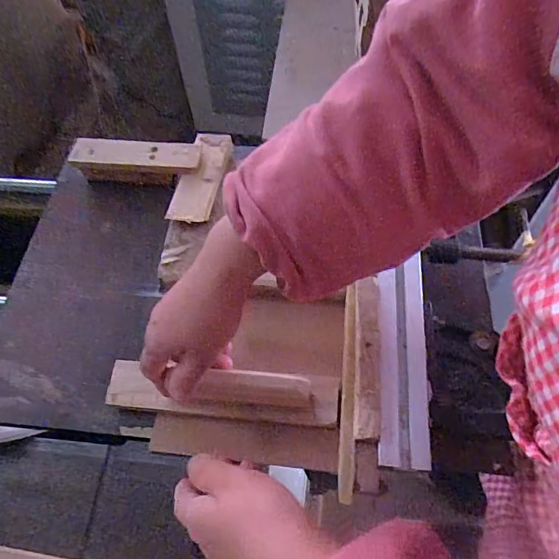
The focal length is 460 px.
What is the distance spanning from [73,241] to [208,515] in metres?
0.34

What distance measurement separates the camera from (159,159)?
52.2 cm

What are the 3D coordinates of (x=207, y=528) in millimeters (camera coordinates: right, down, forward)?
(-45, 155, 287)

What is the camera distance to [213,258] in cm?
31.8

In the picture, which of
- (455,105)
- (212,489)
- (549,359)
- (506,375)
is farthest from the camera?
(506,375)

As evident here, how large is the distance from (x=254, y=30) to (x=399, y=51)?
101.7 centimetres

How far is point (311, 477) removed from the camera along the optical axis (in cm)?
38.0

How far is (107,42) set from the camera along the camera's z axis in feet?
4.07

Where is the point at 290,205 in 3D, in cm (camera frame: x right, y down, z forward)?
(0.7, -4.6, 28.7)

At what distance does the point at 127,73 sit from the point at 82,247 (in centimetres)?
101.9

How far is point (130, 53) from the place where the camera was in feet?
4.15

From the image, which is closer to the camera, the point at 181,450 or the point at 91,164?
the point at 181,450

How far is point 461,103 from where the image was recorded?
0.25 m

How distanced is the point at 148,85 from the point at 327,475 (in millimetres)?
1284

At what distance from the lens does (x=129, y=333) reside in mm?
451

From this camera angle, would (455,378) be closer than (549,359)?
No

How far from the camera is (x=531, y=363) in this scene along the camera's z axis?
21.8 centimetres

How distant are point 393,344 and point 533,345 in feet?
0.60

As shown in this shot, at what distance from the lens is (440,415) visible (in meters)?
0.40

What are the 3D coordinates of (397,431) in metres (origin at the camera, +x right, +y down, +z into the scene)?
(0.092, 0.120, 0.362)

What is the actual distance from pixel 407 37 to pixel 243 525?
0.945 ft

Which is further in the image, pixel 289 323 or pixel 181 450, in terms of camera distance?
pixel 289 323

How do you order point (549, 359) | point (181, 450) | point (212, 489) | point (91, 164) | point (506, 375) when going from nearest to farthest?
point (549, 359)
point (212, 489)
point (506, 375)
point (181, 450)
point (91, 164)
